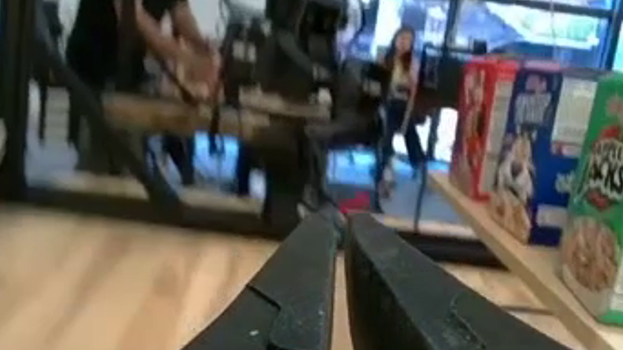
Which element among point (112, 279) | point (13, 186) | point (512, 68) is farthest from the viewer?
point (13, 186)

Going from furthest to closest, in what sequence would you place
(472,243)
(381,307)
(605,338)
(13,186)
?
(472,243) > (13,186) > (605,338) > (381,307)

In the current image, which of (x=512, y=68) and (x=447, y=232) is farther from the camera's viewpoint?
(x=447, y=232)

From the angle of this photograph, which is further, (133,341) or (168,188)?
(168,188)

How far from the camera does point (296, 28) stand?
2.044 ft

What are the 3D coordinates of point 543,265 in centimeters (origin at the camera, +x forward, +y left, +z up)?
(37.8, -14.6, -5.6)

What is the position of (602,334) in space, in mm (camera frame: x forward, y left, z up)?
(287, -138, -75)

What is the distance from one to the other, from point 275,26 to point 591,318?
1.396 feet

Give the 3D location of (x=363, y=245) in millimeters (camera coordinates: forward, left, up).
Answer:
(92, -8, -11)

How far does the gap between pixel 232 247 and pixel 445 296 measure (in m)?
0.686

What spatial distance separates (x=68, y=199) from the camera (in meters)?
0.782

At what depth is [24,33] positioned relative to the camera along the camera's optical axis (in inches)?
28.41

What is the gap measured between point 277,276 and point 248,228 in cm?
70.4

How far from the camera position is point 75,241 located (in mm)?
690

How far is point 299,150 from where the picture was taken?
0.739 metres

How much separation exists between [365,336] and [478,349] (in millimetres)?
29

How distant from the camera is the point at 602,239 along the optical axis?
0.307 m

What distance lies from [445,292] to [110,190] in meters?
0.805

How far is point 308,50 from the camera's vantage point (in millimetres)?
624

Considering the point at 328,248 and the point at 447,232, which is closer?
the point at 328,248

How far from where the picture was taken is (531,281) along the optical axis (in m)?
0.364

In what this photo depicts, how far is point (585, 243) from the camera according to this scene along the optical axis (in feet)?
1.058

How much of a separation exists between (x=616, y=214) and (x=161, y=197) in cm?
58.6
